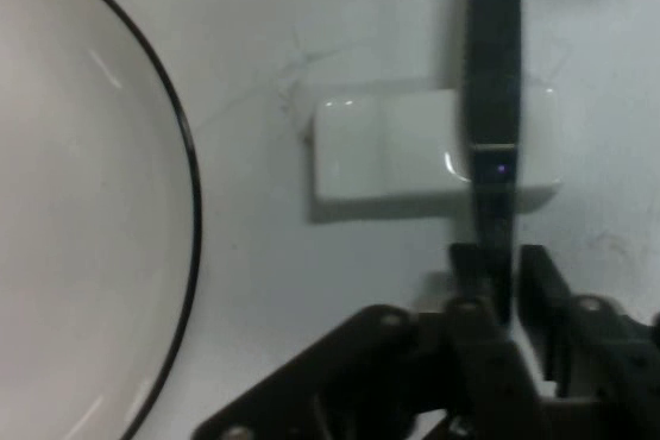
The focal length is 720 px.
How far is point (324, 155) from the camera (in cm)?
21.4
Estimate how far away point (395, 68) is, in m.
0.23
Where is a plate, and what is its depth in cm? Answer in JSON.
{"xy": [101, 187], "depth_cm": 22.4}
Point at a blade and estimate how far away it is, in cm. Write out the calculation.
Position in the image: (492, 36)
Endpoints: (464, 84), (520, 86)
Span in the image = √((520 - 464)² + (86 - 84)²) = 56 px
Actual span ≈ 1.6 cm
Depth = focal length · actual span / span in the image = 720 · 1.6 / 56 = 20.6 cm
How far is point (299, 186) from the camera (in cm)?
22.9
